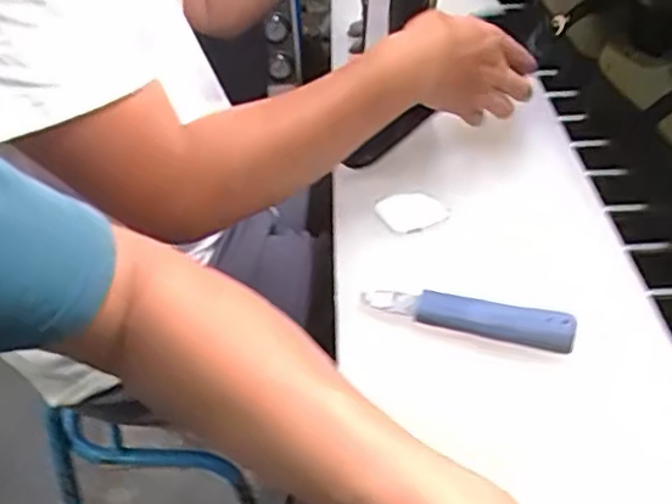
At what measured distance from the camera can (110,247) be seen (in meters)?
0.37

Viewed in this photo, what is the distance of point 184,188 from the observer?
0.54 m

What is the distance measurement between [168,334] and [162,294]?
0.03 meters

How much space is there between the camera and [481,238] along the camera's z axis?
0.82m

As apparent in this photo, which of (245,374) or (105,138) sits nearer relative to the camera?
(245,374)

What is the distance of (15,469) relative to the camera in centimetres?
116.7

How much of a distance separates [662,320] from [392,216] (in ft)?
0.86

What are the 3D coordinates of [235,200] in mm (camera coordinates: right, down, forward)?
(-75, -39, 525)

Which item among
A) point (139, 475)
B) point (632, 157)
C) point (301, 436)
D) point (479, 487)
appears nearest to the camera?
point (479, 487)

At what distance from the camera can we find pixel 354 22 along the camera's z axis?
816 millimetres

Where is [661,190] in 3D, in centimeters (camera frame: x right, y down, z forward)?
(34.2, -6.5, 71.5)

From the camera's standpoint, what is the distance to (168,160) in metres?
0.54

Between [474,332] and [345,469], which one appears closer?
[345,469]

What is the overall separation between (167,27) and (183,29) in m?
0.02

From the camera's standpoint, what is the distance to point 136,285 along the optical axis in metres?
0.38

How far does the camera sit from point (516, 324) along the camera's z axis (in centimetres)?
49.0

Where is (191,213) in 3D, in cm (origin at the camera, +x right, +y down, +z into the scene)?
(-11.2, -3.0, 54.5)

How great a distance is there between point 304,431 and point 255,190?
0.24 meters

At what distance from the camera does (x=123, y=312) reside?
1.219 ft

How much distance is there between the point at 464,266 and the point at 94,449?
53.0cm

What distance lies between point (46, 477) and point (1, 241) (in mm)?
1006

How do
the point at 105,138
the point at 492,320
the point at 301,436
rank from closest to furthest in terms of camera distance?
1. the point at 301,436
2. the point at 492,320
3. the point at 105,138

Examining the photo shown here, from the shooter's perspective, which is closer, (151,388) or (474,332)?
(151,388)
